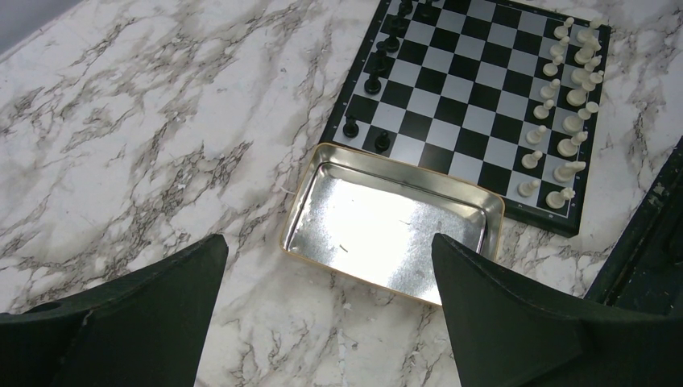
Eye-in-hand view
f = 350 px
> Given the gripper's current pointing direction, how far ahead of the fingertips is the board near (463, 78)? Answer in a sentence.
The forward offset of the board from the gripper's fingertips along the approach axis is 0.285m.
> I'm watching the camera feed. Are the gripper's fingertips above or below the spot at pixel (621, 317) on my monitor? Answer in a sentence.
In the shot, the gripper's fingertips are above the spot at pixel (621, 317).
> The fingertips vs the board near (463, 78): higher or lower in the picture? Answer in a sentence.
In the picture, the fingertips appear lower than the board near (463, 78).
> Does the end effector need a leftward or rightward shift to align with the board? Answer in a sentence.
To bring the tool in line with the board, nudge it right.
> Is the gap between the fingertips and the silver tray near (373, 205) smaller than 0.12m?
no
